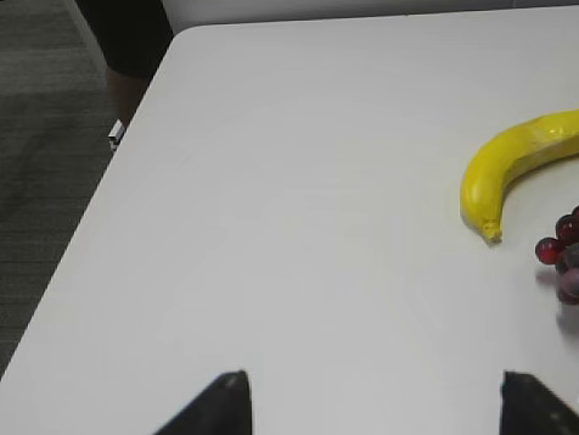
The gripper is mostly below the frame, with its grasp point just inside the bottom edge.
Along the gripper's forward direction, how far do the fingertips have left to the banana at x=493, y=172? Looks like 35.2cm.
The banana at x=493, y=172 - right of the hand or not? Yes.
